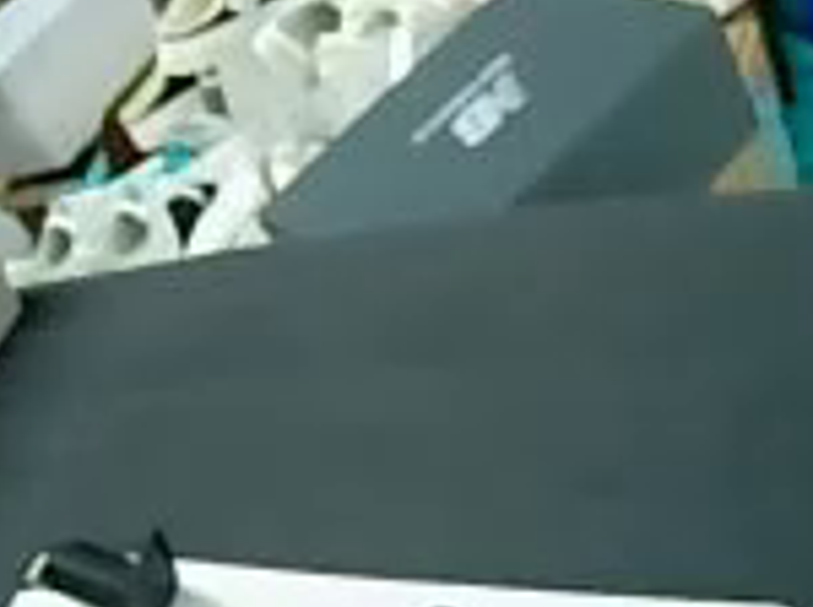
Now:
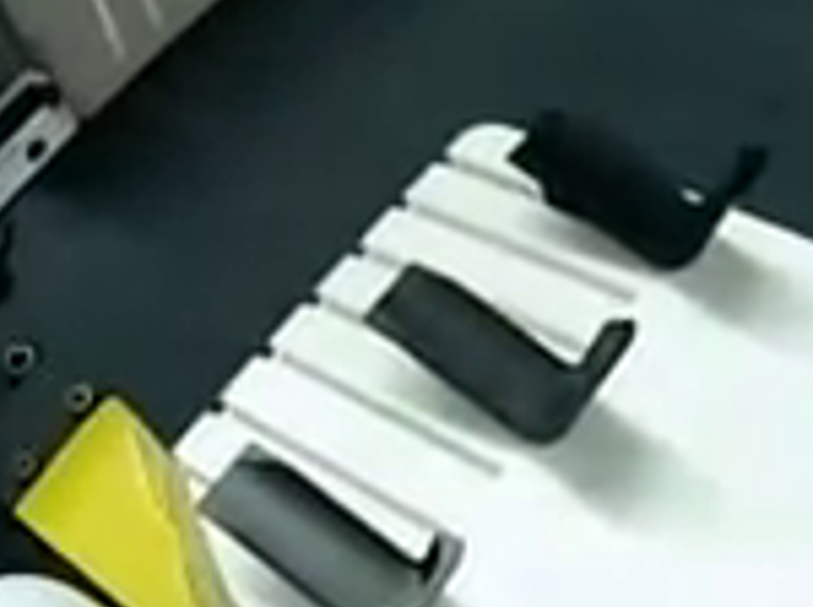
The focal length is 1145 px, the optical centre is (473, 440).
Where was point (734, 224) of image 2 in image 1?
[194, 574]
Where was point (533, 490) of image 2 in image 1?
out of view
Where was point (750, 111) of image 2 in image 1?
[226, 471]
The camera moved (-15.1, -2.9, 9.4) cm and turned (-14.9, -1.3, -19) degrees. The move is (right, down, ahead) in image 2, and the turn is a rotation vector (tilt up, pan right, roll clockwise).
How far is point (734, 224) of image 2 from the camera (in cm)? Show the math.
Match in image 1: (194, 574)
Lens distortion: too large to triangulate
Depth by eye ≈ 29.4 cm
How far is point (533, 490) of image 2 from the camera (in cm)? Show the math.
Match in image 1: out of view, so can't triangulate
Depth by eye ≈ 26.4 cm
